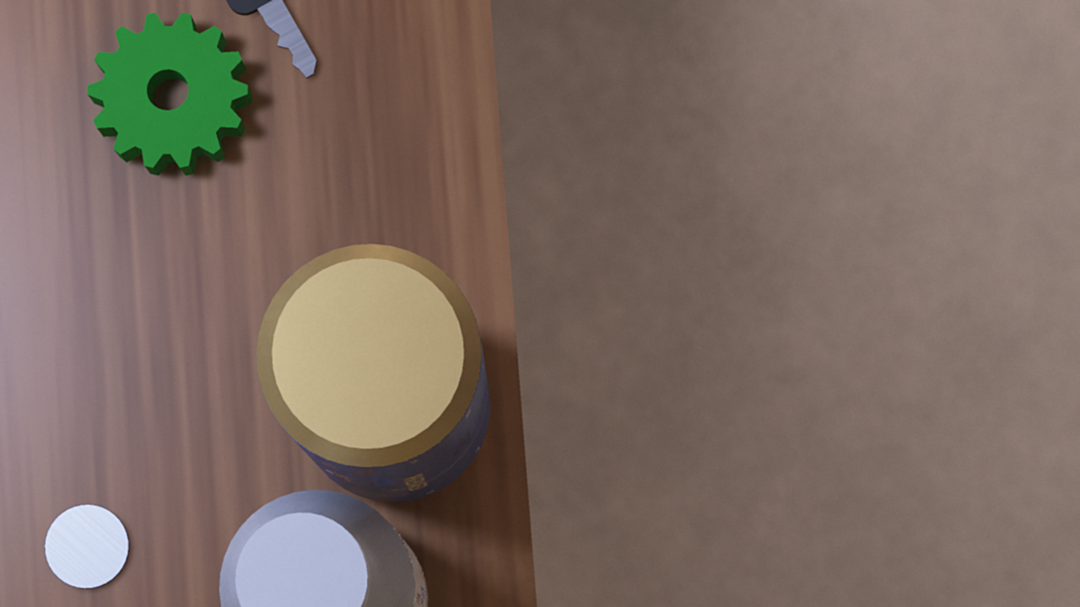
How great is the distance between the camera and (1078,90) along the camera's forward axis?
5.507ft

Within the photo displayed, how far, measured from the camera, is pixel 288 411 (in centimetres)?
71.0

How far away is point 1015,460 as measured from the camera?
1.652m

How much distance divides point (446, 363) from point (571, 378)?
94.8cm

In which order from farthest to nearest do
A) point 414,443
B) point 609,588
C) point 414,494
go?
point 609,588 → point 414,494 → point 414,443

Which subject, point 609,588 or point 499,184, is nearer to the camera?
point 499,184

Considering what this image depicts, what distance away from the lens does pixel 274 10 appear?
0.856m

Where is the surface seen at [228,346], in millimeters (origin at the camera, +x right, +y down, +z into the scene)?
(-87, 12, 846)

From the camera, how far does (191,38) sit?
0.844 metres

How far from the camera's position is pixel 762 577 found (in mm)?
1643

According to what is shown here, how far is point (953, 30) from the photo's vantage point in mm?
1683

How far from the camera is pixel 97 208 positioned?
0.852m

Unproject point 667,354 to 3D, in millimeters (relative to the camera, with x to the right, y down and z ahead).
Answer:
(70, 28, 1659)

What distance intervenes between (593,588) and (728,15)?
32.6 cm

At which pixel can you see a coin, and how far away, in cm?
(87,546), 83.7 cm

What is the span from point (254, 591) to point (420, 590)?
99 mm

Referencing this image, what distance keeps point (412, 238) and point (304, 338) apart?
143 mm

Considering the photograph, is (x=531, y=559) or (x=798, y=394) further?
(x=798, y=394)
